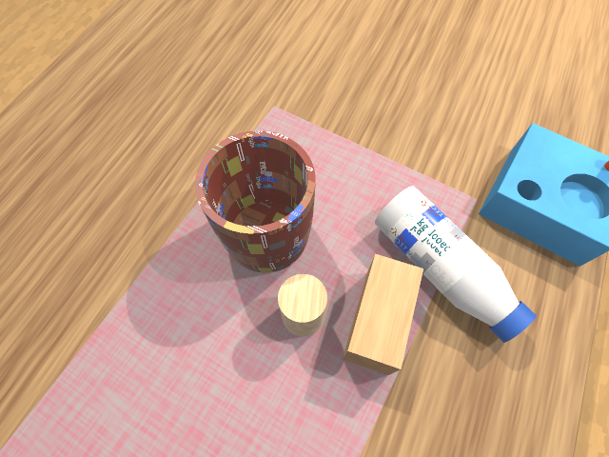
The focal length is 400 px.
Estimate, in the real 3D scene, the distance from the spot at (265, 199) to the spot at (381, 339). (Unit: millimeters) 156 millimeters
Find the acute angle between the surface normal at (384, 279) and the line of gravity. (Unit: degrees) 0°
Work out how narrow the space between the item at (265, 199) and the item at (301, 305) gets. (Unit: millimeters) 20 millimeters
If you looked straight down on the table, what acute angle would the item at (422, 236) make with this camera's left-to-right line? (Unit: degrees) 52°
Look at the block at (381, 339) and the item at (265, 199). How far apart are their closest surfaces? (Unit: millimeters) 52 millimeters
